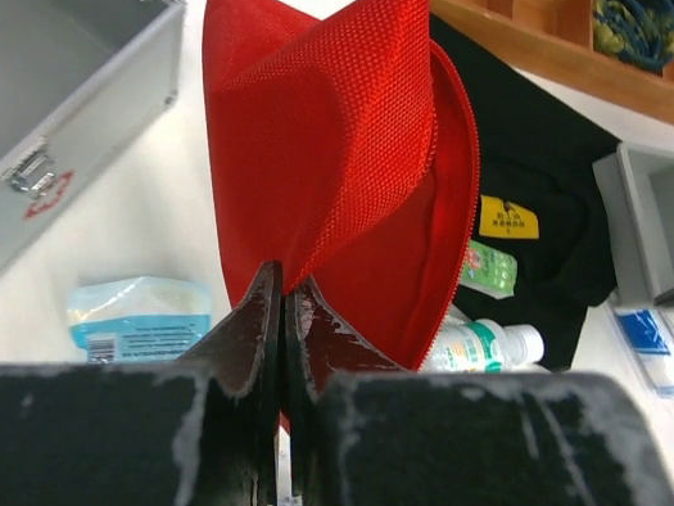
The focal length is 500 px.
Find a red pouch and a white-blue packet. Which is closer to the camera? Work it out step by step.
Red pouch: at (342, 130), depth ≈ 10.9 cm
White-blue packet: at (145, 319), depth ≈ 33.1 cm
Depths: 10.9 < 33.1
Closer: red pouch
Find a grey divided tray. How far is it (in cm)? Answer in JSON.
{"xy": [647, 184], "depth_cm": 47.3}
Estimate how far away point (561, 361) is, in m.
0.403
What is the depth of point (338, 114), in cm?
11.0
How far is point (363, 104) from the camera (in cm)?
10.7
